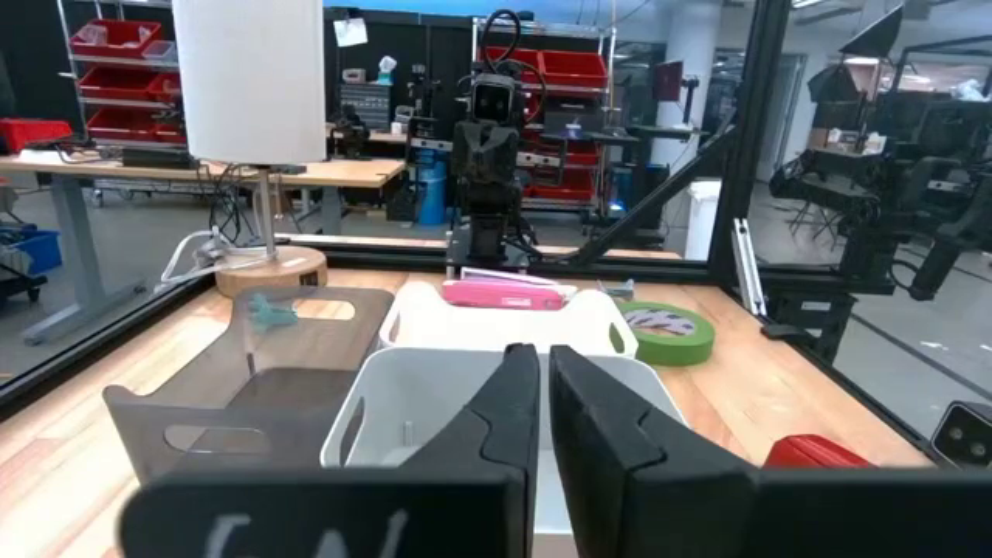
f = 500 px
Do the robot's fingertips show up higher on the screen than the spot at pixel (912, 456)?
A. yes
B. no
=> A
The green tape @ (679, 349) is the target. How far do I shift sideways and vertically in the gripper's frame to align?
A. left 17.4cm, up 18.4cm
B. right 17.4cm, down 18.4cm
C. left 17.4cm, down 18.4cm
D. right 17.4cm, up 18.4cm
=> B
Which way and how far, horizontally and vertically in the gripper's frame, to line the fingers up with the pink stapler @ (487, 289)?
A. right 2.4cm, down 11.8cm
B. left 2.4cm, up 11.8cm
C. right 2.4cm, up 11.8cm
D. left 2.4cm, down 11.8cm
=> D
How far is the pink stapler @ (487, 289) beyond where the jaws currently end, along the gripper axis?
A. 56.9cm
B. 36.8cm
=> B
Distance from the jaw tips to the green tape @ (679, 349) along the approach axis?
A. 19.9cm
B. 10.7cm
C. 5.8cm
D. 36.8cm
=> D
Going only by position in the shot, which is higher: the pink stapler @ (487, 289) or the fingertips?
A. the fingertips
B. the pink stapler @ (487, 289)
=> B
